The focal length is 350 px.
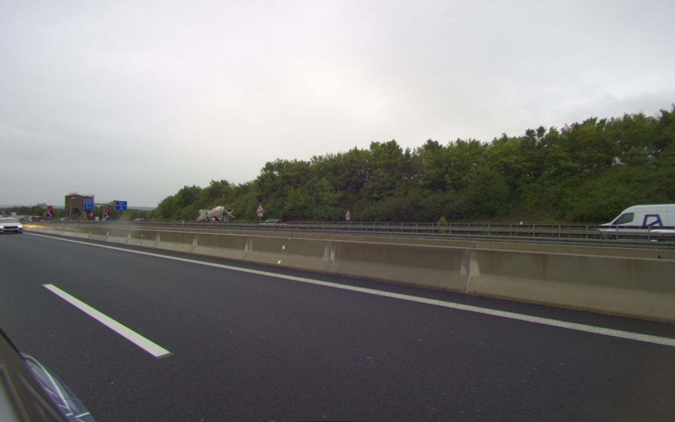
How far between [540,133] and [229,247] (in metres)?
42.8

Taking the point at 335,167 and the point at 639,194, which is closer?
the point at 639,194

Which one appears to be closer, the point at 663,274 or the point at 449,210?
the point at 663,274

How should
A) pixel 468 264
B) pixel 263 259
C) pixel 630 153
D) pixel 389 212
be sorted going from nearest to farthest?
pixel 468 264 → pixel 263 259 → pixel 630 153 → pixel 389 212

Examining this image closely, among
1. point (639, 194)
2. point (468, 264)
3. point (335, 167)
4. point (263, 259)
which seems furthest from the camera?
point (335, 167)

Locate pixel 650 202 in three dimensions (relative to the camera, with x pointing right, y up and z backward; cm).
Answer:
(2899, 66, -3199)

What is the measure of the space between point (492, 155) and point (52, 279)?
46.0m

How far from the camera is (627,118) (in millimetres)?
40342

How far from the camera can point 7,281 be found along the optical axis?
8.37 m

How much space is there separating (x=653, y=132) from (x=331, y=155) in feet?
152

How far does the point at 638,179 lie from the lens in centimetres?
3364

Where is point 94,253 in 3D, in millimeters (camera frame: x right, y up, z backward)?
(-10010, -1767, -14789)

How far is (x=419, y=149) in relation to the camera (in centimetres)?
6177

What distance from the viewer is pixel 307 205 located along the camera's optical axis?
6176 cm

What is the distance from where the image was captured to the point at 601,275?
17.2 ft

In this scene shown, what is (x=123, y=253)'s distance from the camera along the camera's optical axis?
14.6 meters

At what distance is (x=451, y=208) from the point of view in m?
43.7

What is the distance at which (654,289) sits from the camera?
4825mm

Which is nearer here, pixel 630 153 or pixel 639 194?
pixel 639 194

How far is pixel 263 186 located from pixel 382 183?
32798 mm

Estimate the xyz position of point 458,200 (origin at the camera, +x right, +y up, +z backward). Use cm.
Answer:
(1577, 106, -4378)

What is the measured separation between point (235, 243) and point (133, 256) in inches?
181

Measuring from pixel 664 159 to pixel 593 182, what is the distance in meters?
6.20
